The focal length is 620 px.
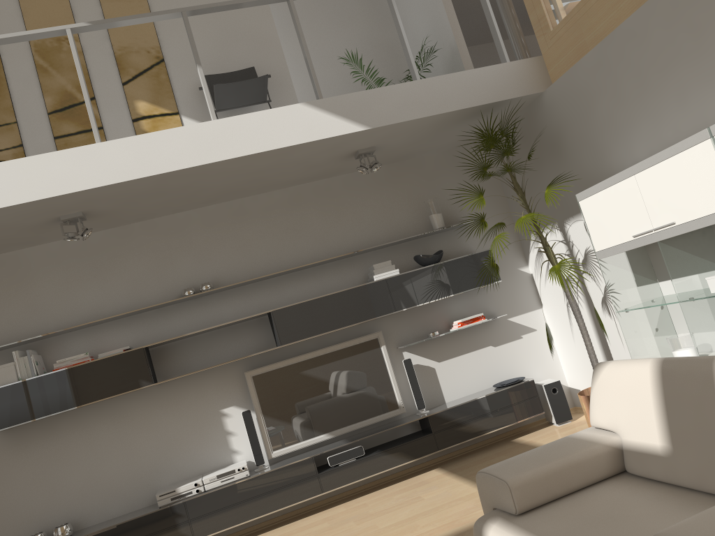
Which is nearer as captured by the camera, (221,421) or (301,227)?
(221,421)

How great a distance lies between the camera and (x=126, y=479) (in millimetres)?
4854

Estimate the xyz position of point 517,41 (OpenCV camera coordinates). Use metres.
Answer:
(1.36, -1.92, 5.25)

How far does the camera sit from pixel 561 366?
581cm

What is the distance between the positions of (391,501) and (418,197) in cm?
268

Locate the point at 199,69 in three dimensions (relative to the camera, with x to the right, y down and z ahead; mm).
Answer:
(-1136, -1427, 4449)

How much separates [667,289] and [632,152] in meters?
0.97

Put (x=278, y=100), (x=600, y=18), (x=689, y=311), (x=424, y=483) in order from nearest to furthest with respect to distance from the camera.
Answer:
(x=689, y=311)
(x=600, y=18)
(x=424, y=483)
(x=278, y=100)

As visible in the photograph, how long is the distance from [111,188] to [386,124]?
201 centimetres

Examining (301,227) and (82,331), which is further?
(301,227)

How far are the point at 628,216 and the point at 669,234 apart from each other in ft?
1.09

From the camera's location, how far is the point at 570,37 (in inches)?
184

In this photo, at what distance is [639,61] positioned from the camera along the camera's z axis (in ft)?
13.0

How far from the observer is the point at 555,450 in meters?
2.57

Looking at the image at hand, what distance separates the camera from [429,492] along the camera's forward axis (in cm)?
459

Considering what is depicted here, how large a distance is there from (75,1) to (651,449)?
5.59 m

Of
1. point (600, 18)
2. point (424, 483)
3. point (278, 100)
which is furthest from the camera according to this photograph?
point (278, 100)

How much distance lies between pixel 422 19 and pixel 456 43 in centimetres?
79

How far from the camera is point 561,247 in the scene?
5322mm

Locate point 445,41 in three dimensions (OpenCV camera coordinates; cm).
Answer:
(91, -235, 642)

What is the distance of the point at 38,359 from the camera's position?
4725 mm

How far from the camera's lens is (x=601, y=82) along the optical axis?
434 centimetres
